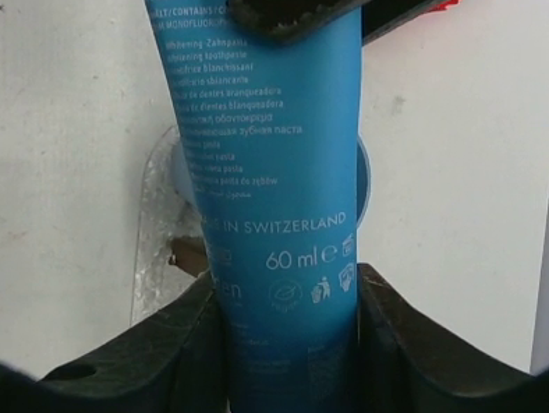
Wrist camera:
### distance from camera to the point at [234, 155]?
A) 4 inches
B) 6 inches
A)

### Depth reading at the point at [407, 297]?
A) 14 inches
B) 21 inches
B)

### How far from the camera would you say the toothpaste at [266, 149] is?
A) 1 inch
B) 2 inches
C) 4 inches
C)

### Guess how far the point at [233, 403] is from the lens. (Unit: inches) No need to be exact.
5 inches

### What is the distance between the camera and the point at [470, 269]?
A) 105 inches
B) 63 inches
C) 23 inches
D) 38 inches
C)

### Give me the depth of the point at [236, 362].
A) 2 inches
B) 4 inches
B)

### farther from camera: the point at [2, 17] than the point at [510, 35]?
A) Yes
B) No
B)

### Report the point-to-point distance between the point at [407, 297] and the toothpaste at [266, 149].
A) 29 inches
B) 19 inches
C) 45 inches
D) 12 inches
B)

